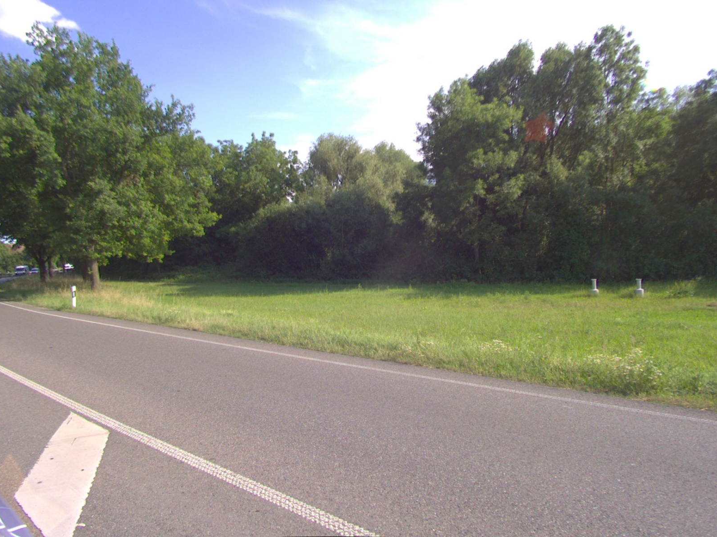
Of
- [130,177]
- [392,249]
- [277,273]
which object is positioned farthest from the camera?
[277,273]

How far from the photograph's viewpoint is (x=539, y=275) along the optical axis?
107 ft

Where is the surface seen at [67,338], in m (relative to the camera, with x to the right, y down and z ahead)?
(-6.71, 1.57, 9.98)

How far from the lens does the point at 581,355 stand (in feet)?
31.1

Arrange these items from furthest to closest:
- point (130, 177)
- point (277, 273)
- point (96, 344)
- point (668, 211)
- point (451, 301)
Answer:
point (277, 273), point (668, 211), point (130, 177), point (451, 301), point (96, 344)

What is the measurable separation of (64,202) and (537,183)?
1260 inches

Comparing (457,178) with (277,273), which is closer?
(457,178)

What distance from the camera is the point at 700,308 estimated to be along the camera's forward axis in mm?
17296

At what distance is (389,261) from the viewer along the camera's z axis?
39.4 m

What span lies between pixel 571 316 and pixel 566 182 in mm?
18629

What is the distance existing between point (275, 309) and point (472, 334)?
11.7 m

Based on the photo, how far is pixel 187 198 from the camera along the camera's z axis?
29578 mm

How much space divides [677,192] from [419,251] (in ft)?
73.9

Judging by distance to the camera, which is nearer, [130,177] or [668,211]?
[130,177]

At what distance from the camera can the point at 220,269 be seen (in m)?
53.6

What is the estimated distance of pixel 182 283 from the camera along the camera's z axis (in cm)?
5130

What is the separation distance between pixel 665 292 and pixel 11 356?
27147 mm

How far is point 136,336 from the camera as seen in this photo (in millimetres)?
10371

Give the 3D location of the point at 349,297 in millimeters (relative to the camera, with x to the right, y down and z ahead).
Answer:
(-607, 1755, 28116)

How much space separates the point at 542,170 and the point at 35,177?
36.9m

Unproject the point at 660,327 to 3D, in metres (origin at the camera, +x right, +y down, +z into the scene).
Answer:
(8.02, 1.53, 12.37)

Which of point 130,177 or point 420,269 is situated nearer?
point 130,177

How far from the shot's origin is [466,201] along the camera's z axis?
108 ft
